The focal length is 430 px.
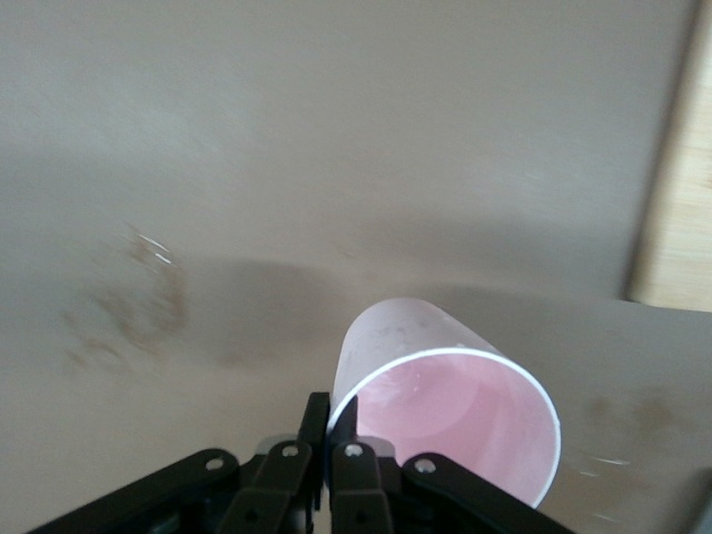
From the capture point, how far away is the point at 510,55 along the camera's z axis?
278mm

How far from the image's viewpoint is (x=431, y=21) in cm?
27.2

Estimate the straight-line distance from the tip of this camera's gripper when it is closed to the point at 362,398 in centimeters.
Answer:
5.6

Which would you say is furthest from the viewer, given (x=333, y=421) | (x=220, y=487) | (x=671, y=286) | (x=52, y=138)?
(x=671, y=286)

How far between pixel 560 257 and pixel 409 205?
0.380 feet

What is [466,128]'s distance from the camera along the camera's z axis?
0.939 feet

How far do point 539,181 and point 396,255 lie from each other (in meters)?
0.11

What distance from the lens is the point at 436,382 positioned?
0.22 m

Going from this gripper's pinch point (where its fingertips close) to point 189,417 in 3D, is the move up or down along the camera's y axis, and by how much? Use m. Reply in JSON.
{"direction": "down", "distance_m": 0.046}

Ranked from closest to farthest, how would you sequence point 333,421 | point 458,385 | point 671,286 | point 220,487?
point 220,487, point 333,421, point 458,385, point 671,286

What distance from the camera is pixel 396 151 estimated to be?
287 millimetres

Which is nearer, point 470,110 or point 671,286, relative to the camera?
point 470,110

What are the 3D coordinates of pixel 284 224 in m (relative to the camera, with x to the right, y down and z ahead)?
(-0.051, -0.032, 0.292)

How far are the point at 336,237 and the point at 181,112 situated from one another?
5.01 inches

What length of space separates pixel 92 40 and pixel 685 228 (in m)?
0.41

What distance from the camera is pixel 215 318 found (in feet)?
0.99

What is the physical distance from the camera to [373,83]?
0.28 meters

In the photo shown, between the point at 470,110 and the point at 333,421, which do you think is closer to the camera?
the point at 333,421

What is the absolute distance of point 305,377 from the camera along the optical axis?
1.035 feet

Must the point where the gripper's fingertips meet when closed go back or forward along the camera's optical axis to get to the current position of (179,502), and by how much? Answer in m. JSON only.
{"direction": "back", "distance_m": 0.066}

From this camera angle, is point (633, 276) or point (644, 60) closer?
point (644, 60)

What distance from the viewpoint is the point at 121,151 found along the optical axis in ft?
0.91

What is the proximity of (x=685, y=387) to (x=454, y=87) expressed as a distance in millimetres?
292

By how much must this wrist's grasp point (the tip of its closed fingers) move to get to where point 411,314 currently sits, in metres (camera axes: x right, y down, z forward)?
(0.033, -0.044, 0.024)

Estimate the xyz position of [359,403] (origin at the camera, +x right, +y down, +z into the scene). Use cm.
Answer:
(0.0, 6.6, 21.8)

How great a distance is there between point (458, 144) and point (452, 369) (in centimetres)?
15.4

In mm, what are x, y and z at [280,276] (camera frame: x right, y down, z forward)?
(-54, 3, 299)
